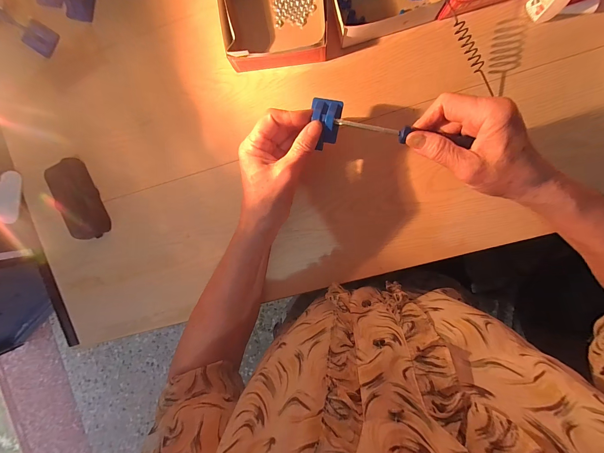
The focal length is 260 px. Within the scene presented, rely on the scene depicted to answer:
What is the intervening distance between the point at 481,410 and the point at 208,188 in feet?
1.140

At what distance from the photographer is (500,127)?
0.222 metres

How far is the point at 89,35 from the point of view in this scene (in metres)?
0.363

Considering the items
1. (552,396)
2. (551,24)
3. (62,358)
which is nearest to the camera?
(552,396)

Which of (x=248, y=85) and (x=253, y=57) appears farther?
(x=248, y=85)

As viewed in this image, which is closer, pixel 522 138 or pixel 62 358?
pixel 522 138

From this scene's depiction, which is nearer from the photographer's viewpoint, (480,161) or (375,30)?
(480,161)

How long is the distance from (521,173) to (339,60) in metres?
0.237

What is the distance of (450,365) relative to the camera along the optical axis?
0.202 m

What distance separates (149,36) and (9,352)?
1.623 meters

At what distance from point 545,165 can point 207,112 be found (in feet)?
1.218

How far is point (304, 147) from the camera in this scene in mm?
279

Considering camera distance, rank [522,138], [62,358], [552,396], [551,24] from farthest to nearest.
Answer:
[62,358]
[551,24]
[522,138]
[552,396]

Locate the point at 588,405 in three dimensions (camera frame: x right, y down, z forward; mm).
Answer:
(189, 118, 174)

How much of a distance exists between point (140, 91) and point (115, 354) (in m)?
1.287

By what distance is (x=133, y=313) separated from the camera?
14.81 inches

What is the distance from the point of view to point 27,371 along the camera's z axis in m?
1.218

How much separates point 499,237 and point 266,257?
0.933 ft

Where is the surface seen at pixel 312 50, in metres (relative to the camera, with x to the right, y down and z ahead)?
(0.012, -0.204, 0.305)

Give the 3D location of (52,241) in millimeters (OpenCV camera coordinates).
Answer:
(-356, 21, 374)

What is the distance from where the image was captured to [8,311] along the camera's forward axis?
39.81 inches

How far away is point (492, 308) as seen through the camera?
1.049 m

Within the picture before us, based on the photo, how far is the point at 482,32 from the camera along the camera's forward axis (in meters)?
0.306
